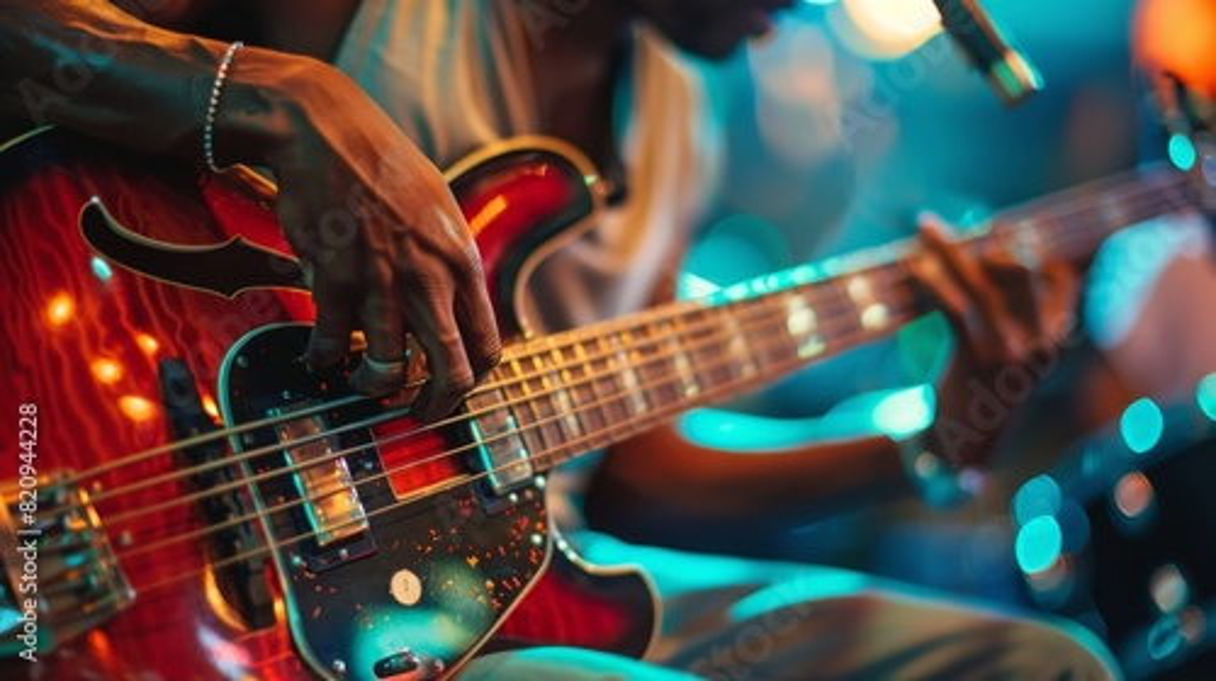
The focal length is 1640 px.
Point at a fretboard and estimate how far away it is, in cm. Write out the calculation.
Position in the image: (762, 329)
Edge pixels: (480, 426), (1180, 183)
Size in pixels = √((1180 − 480)² + (426 − 183)²) = 741 px
Physical size ≈ 48.0 cm
Distance from the camera = focal length × physical size ÷ size in pixels = 1640 × 48.0 ÷ 741 = 106.2 cm
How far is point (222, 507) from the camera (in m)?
0.778
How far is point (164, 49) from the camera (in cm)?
82.0
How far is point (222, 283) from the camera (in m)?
0.814
